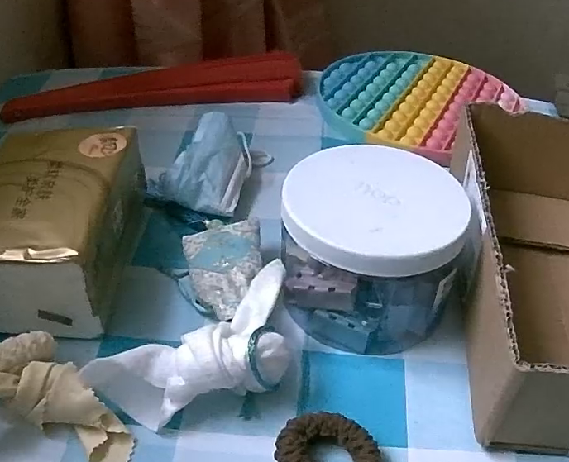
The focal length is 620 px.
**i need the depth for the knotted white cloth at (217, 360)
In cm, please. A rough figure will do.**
Its depth is about 27cm.

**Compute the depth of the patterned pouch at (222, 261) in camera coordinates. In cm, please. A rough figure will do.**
About 34cm.

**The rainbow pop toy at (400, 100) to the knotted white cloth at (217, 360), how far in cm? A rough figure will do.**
About 34cm.

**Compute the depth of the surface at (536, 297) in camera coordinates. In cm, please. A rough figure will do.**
The camera is 35cm from the surface at (536, 297).

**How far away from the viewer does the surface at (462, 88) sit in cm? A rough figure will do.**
The surface at (462, 88) sits about 56cm away.

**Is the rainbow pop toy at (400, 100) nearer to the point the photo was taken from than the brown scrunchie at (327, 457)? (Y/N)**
N

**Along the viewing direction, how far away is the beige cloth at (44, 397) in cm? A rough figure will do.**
Somewhere near 27cm.

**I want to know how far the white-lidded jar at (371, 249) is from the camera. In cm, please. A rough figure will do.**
Looks like 28cm.

